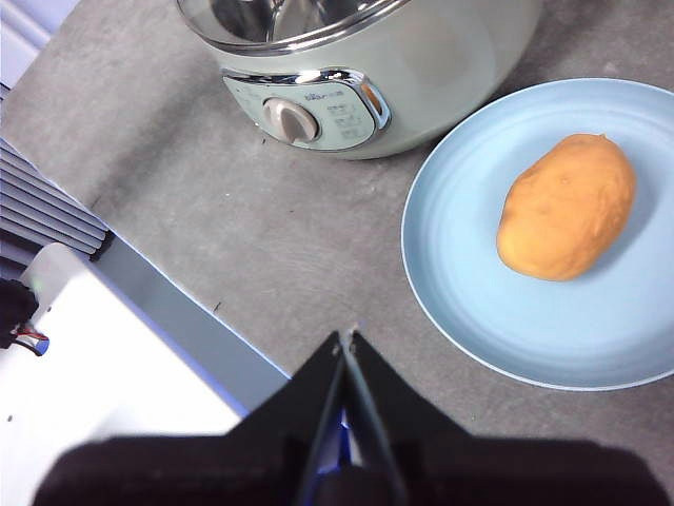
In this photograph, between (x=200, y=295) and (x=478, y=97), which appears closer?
(x=478, y=97)

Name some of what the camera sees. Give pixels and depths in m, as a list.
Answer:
- plate (463, 286): 0.315 m
- steamer (442, 74): 0.299 m
- potato (568, 207): 0.254 m

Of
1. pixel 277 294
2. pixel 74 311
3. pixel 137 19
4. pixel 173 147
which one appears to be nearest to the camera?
pixel 277 294

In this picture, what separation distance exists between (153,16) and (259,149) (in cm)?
30.4

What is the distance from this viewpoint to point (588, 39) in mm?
353

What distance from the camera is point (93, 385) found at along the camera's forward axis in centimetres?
41.3

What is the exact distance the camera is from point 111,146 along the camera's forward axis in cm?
53.6

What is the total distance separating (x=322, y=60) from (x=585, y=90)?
17.6cm

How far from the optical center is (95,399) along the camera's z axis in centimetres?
40.6

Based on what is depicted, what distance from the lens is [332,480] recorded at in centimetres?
7.0

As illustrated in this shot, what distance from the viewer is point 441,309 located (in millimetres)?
305

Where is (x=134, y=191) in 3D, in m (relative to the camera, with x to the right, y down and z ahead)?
(-0.218, -0.062, 0.492)

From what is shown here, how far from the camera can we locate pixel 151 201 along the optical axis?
1.561ft

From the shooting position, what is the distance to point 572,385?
256 mm

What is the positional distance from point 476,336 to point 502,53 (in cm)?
18.8

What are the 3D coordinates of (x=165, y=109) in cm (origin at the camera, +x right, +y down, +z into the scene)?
(-19.6, -15.6, 52.1)

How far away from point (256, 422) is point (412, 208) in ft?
0.864

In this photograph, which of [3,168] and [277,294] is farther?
[3,168]
